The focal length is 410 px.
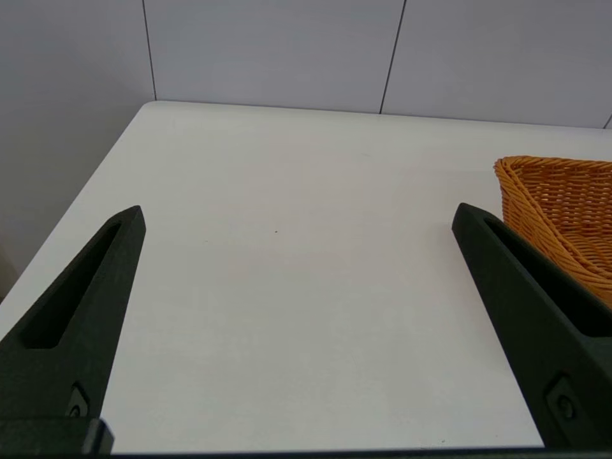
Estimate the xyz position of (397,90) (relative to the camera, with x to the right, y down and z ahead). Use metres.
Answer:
(0.153, -0.237, 0.715)

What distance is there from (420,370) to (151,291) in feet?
0.80

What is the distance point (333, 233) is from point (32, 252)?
83.8cm

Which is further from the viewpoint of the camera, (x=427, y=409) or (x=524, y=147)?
(x=524, y=147)

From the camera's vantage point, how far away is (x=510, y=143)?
69.6cm

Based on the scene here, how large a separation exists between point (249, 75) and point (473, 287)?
48.7 centimetres

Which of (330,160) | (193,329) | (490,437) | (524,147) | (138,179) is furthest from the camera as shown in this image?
(524,147)

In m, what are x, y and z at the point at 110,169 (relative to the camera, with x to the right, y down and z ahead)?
(-0.254, -0.078, 0.513)

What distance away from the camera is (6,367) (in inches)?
2.55

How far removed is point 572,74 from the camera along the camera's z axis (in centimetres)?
71.3

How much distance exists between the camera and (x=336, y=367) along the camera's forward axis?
333mm

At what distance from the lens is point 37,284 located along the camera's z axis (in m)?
0.35

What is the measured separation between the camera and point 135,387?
0.30m

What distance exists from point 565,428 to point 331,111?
0.69m

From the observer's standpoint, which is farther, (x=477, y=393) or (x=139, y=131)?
(x=139, y=131)

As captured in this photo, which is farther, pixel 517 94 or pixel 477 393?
pixel 517 94

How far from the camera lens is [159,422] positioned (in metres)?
0.28

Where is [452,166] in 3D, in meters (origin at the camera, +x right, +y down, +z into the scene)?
(0.212, -0.092, 0.617)

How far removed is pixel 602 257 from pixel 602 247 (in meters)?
0.02

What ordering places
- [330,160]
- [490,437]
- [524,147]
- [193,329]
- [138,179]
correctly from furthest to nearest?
[524,147], [330,160], [138,179], [193,329], [490,437]

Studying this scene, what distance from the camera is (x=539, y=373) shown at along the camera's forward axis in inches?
3.48

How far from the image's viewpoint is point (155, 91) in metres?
0.69
